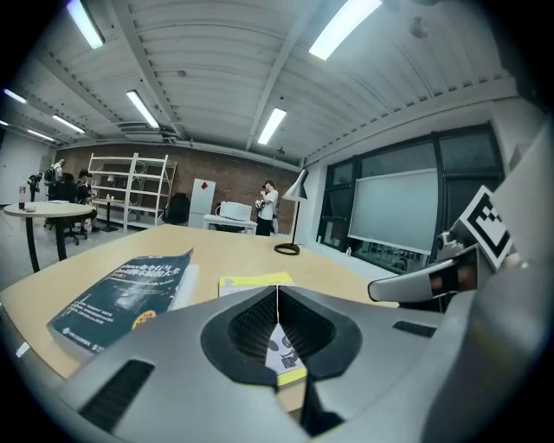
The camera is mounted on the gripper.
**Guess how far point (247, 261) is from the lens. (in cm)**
49

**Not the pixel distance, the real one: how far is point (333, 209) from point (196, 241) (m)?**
3.21

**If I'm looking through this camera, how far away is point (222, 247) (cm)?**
61

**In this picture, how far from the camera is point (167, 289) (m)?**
0.14

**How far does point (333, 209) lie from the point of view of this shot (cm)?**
317

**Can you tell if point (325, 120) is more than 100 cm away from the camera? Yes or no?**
Yes.

